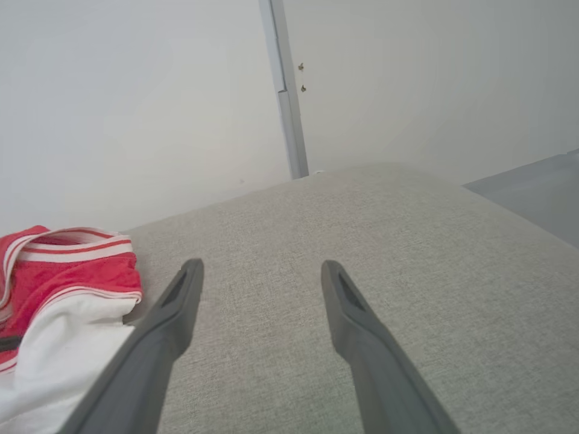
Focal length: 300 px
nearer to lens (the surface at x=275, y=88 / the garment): the garment
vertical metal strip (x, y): x=288, y=121
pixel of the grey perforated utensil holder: not in frame
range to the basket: can't see any basket
